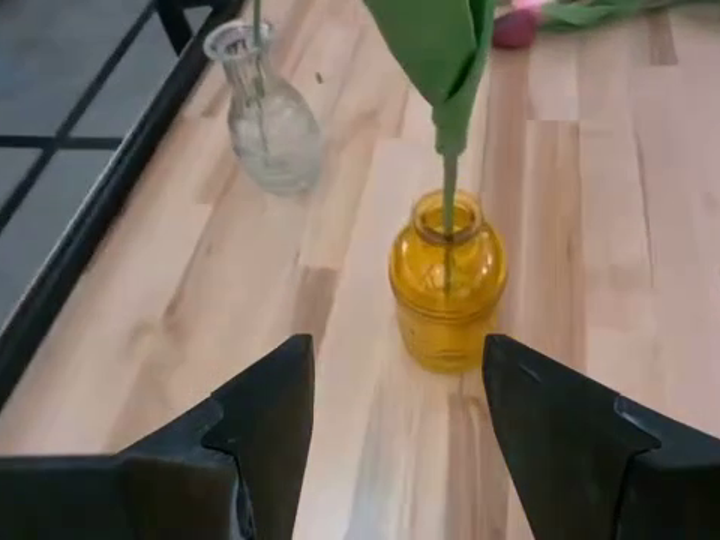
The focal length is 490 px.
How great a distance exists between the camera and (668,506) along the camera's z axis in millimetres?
52

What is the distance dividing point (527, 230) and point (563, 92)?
16.7 centimetres

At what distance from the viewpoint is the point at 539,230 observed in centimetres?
37.1

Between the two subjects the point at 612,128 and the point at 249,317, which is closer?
the point at 249,317

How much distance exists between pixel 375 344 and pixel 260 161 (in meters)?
0.178

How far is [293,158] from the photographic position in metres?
0.405

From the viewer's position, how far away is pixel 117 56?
7.513ft

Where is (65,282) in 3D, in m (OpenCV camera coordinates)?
(-0.247, 0.011, 0.402)

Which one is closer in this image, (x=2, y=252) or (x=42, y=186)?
(x=2, y=252)

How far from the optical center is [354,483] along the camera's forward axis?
0.950ft

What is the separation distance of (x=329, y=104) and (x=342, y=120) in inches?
1.22

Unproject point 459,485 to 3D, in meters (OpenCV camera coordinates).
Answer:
(0.058, 0.125, 0.281)

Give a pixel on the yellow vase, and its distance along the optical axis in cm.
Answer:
(447, 294), 24.9 cm

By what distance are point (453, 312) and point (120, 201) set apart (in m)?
0.349

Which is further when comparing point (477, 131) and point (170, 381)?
point (477, 131)

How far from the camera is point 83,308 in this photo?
0.393 metres

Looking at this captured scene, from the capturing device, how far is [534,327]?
32.8cm

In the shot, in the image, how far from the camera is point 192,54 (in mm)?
560
